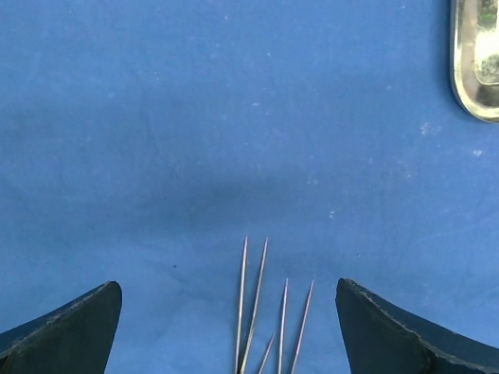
Ignoring left-right and up-down, how far ahead of the fingers along the gripper's pointing direction is the blue cloth near (129, 136), in cm? 8.9 cm
Estimate the left/right move needed to align the gripper with the blue cloth near (129, 136). Answer in cm. left: 5.7 cm
